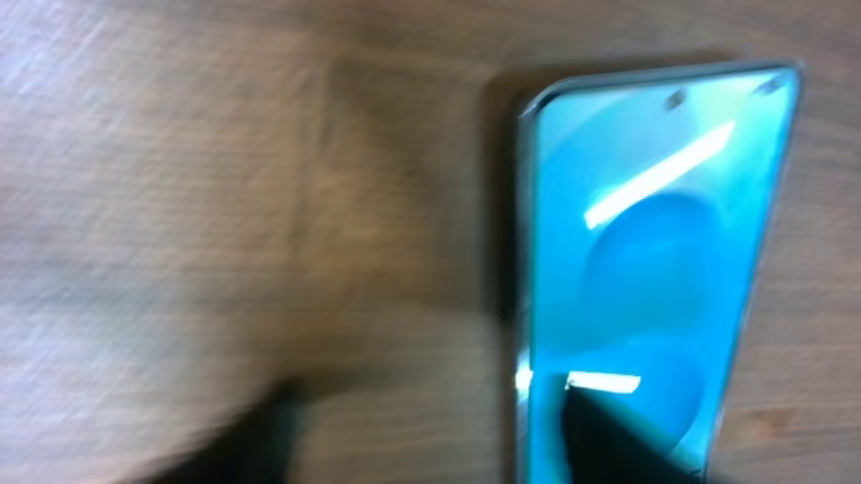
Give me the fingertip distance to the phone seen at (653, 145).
7.4 cm
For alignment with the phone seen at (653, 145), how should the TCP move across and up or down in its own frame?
right: 5.0 cm, then up: 4.9 cm
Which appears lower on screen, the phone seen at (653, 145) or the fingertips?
the fingertips
